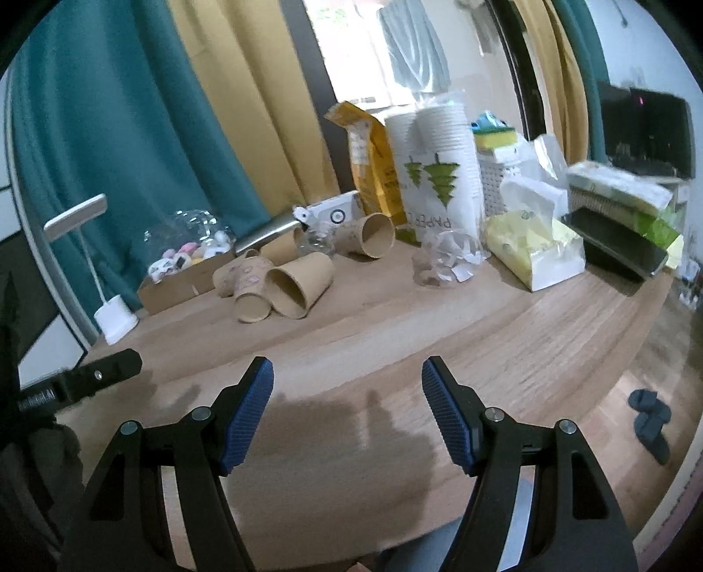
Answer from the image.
Prompt: Guess how far the tissue pack at pixel <536, 251> is from the lens.
Response: around 23.5 cm

Prompt: So how far away from us is point <345, 257> in this picture?
Response: around 46.7 cm

Prompt: Let me know the depth of the yellow bag at pixel <374, 163>.
Response: around 41.8 cm

